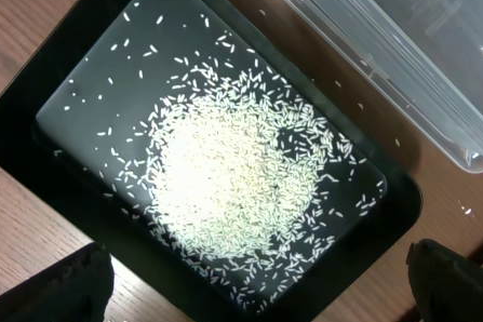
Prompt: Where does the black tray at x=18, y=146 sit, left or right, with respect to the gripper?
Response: left

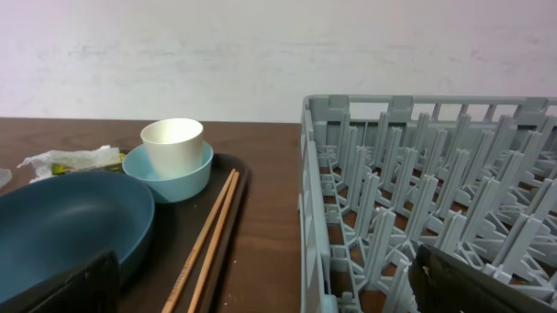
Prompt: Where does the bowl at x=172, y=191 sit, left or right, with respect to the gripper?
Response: left

